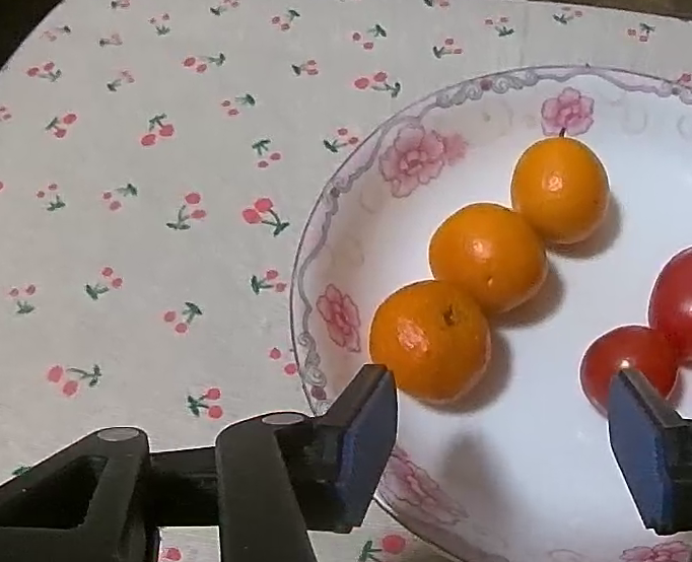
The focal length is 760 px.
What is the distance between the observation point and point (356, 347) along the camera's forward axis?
22.4cm

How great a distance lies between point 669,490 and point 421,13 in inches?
10.76

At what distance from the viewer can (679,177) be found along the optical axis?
25.4 centimetres

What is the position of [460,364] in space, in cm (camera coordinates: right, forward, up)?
(3.1, 20.7, -2.3)

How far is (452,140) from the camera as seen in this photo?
25.9 centimetres

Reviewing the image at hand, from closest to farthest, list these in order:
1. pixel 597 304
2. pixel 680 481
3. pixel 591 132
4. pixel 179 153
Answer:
pixel 680 481
pixel 597 304
pixel 591 132
pixel 179 153

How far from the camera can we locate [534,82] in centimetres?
26.1

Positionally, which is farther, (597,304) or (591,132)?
(591,132)

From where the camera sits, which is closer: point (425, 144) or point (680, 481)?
point (680, 481)

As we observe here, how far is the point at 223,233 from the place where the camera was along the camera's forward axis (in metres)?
0.275

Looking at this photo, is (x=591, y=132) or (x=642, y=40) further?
(x=642, y=40)

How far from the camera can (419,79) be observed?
0.311 meters

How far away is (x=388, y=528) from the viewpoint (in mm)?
212

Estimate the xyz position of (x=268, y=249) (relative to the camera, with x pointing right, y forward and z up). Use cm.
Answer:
(-2.8, 27.0, 1.1)

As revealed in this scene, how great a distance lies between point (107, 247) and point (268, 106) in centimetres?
9.0

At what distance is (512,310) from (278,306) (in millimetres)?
78

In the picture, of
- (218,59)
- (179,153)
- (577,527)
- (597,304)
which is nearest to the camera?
(577,527)

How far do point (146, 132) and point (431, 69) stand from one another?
0.124m

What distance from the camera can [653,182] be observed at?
25.8cm

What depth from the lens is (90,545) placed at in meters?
0.075

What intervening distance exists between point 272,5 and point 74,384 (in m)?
0.198

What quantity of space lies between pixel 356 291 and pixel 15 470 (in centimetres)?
12.8

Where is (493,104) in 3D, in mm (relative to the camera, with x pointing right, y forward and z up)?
(52, 261, 62)
